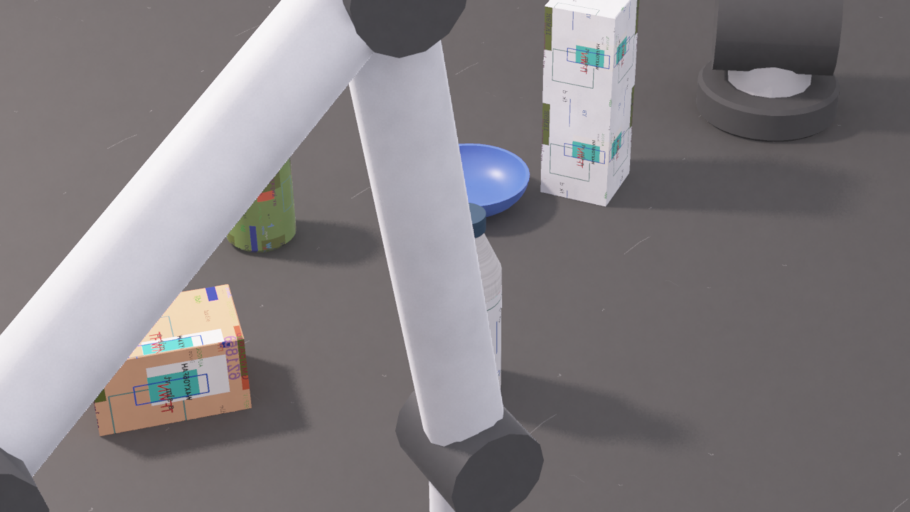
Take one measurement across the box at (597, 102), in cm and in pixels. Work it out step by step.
Actual size ≈ 8.5 cm
Opposite edges: (542, 101), (632, 103)
Size in the image = sqrt((632 - 542)^2 + (103 - 101)^2) = 90 px
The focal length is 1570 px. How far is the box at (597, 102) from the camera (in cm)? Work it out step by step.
Distance = focal length * actual size / size in the image = 1570 * 8.5 / 90 = 148.3 cm
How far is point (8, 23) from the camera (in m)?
1.757
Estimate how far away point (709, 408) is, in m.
1.189
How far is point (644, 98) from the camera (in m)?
1.596
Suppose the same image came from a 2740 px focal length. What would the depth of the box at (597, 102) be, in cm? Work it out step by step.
Distance = focal length * actual size / size in the image = 2740 * 8.5 / 90 = 258.8 cm
